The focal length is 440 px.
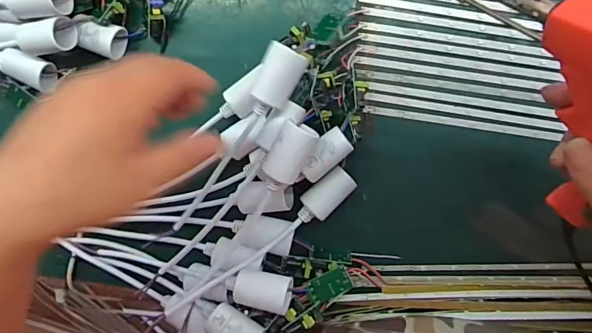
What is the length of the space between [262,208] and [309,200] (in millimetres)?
42

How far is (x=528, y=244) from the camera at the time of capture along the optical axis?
36.9 centimetres

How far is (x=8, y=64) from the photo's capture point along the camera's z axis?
39.4 cm

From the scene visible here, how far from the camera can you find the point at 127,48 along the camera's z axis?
405mm

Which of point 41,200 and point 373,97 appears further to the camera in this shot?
point 373,97

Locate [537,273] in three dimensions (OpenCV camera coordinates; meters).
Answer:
(0.205, 0.090, 0.370)

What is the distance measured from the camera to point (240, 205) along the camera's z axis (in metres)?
0.37

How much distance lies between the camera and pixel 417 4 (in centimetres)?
37.2

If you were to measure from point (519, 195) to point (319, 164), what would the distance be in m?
0.17

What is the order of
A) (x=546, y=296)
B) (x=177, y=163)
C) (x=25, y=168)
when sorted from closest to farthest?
(x=25, y=168), (x=177, y=163), (x=546, y=296)

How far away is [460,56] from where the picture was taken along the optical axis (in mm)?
364

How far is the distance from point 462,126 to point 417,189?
66 millimetres

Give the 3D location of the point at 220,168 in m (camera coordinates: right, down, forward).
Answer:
(-0.063, 0.001, 0.367)

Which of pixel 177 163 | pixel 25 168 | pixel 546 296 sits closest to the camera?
pixel 25 168

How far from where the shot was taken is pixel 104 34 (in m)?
0.38

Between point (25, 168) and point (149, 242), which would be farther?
point (149, 242)

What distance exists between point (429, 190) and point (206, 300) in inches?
8.40

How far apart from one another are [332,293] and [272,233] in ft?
0.23

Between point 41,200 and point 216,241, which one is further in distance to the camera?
point 216,241

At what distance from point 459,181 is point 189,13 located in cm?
28.4

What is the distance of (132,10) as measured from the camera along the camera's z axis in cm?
39.5

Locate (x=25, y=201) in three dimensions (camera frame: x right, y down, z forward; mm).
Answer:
(-131, 17, 212)

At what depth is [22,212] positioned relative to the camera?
0.21 m
